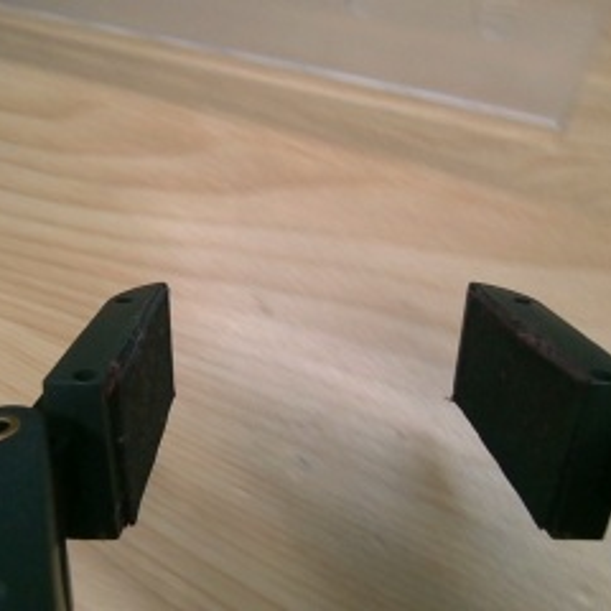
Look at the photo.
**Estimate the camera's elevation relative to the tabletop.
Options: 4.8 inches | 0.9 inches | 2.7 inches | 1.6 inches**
4.8 inches

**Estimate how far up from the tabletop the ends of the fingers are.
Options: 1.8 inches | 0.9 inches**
0.9 inches

